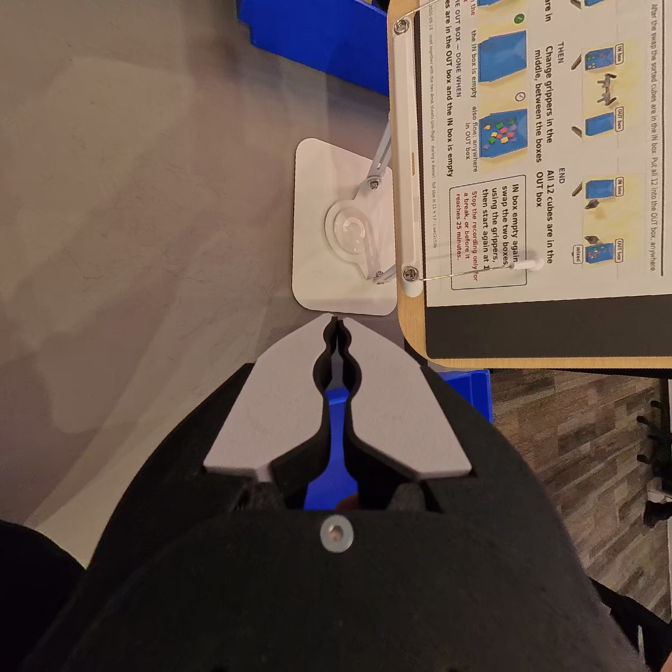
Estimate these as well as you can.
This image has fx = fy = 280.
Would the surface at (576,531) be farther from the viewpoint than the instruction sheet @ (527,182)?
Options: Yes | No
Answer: Yes
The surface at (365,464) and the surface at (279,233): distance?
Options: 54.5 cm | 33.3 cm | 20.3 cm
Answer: 33.3 cm
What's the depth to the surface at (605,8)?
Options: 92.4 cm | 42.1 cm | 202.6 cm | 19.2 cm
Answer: 19.2 cm
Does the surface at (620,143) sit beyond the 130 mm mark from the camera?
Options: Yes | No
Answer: Yes
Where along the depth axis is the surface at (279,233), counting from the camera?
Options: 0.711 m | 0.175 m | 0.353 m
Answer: 0.353 m
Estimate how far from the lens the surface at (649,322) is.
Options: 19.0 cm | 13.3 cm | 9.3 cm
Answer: 19.0 cm
